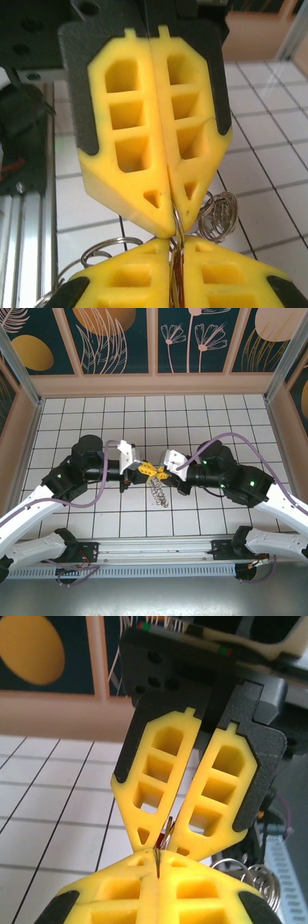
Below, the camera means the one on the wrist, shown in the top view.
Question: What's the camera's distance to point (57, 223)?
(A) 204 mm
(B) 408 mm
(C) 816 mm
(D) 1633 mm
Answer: B

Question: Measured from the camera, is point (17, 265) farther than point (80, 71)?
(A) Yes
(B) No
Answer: A

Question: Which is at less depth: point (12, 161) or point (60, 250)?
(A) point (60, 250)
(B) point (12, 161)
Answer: A

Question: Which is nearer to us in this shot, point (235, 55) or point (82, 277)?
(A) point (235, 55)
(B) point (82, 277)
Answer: B

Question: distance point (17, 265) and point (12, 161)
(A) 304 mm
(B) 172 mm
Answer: B

